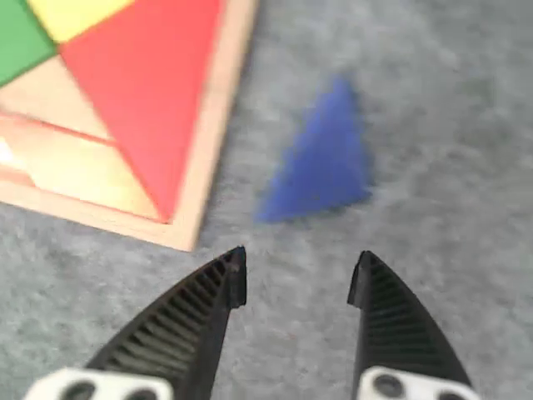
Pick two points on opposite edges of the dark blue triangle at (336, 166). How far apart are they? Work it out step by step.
Actual span ≈ 3.5 cm
Edges: (293, 143), (370, 185)
Span in the image = √((370 - 293)² + (185 - 143)²) = 88 px
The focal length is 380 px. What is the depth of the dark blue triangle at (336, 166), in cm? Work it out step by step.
Depth = focal length × actual span / span in the image = 380 × 3.5 / 88 = 15.1 cm
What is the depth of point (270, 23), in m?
0.136
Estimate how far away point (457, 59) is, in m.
0.140
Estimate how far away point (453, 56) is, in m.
0.140
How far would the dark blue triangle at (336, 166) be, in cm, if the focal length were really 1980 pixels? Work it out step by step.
Depth = focal length × actual span / span in the image = 1980 × 3.5 / 88 = 78.8 cm
